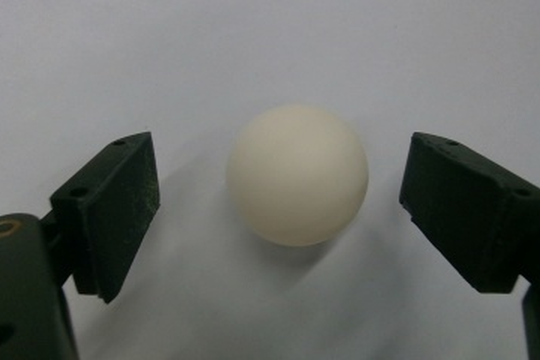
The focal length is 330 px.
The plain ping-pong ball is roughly 36 millimetres across.
